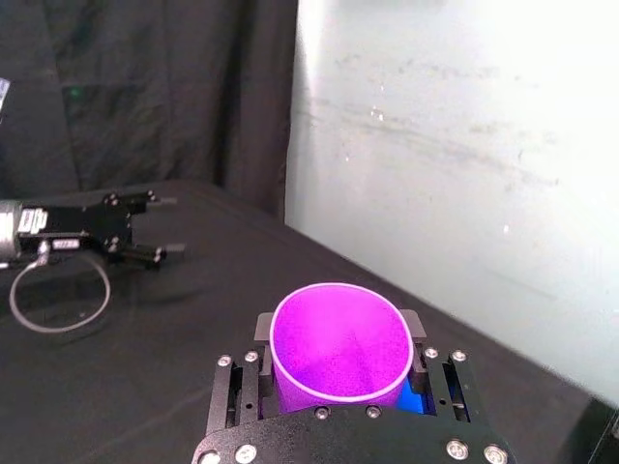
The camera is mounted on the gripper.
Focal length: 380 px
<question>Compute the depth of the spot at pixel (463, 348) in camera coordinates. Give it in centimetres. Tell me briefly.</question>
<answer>The spot at pixel (463, 348) sits 43.0 centimetres from the camera.</answer>
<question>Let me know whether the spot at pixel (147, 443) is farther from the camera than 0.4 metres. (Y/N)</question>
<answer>N</answer>
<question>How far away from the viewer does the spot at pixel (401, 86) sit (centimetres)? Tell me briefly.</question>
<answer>The depth of the spot at pixel (401, 86) is 76.4 centimetres.</answer>
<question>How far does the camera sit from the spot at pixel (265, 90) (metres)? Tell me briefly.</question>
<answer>From where the picture was taken, the spot at pixel (265, 90) is about 0.878 metres away.</answer>
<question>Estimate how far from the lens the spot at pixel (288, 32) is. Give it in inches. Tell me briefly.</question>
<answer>The spot at pixel (288, 32) sits 33.3 inches from the camera.</answer>
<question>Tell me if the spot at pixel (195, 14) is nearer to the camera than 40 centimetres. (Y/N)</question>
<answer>N</answer>
